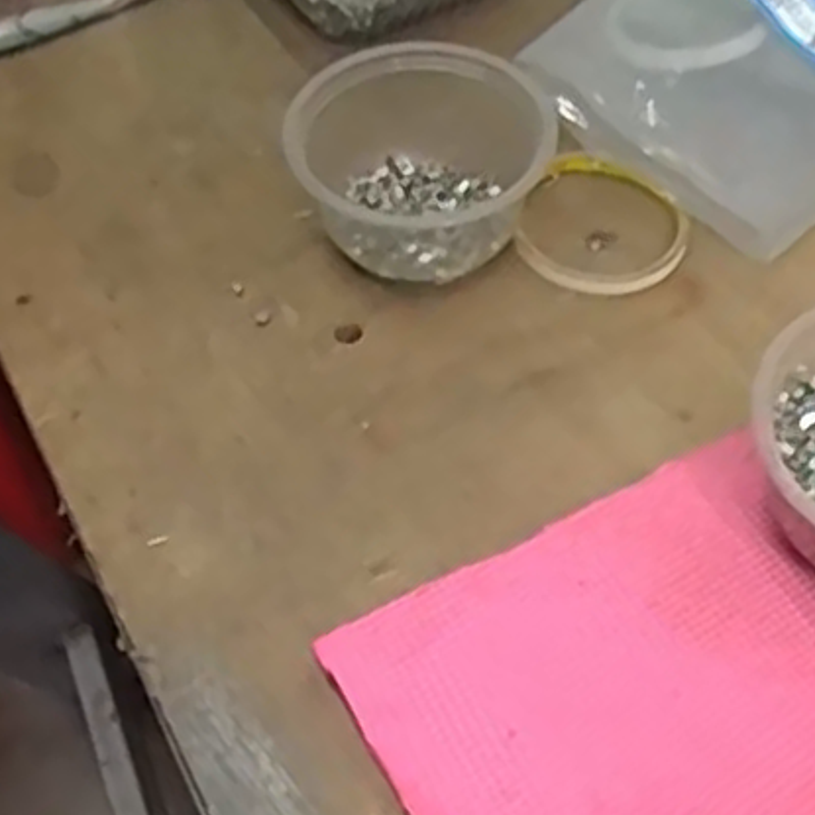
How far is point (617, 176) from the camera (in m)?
0.559
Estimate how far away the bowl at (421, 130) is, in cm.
54.0
